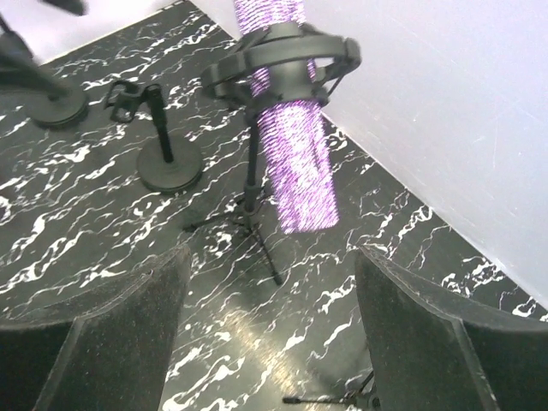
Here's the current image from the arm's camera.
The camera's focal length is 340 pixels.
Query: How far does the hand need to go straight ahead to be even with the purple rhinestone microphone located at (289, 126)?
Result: 0.078 m
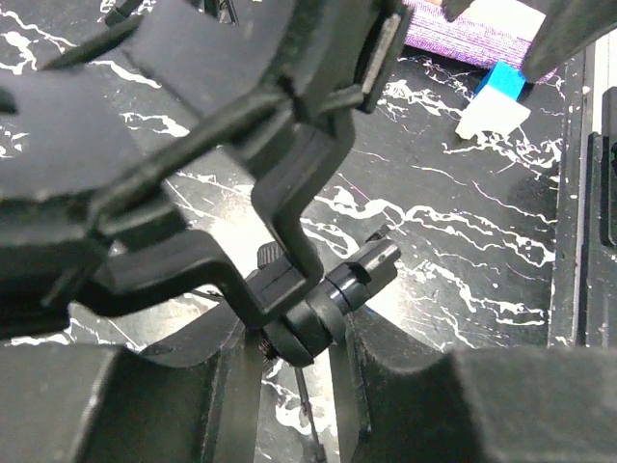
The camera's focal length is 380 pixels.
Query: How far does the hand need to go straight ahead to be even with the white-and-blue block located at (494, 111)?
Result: 0.230 m
